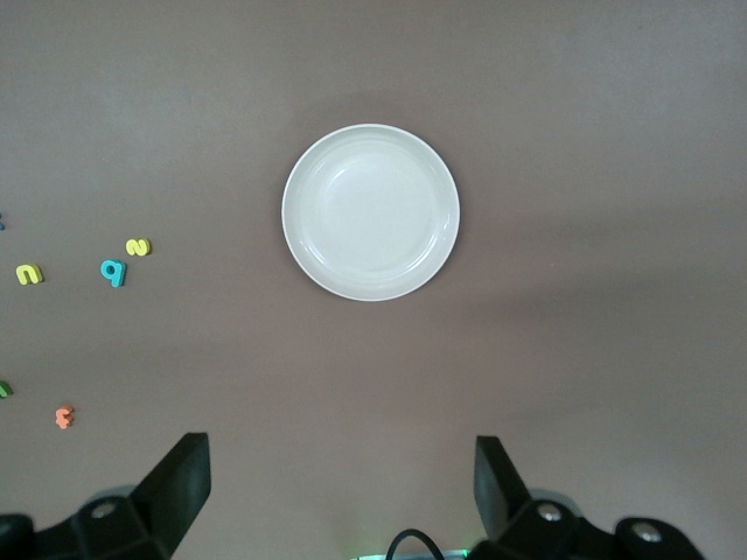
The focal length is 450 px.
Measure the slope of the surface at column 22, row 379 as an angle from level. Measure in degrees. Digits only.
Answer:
0
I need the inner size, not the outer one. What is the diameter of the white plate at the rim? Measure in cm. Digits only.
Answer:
19
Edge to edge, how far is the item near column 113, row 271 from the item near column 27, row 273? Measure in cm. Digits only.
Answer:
8
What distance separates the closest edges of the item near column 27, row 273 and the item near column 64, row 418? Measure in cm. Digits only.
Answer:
18
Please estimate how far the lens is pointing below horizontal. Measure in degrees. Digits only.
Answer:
75
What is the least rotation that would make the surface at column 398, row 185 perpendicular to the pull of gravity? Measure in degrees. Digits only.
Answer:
2
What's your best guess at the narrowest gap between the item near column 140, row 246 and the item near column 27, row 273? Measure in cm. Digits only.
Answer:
12
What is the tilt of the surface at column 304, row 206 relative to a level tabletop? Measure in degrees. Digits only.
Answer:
20
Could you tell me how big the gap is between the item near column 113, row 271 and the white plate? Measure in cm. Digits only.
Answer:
20
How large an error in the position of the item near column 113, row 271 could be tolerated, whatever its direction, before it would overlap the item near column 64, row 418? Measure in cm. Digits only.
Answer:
20
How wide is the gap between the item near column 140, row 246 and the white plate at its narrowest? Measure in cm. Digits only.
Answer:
17
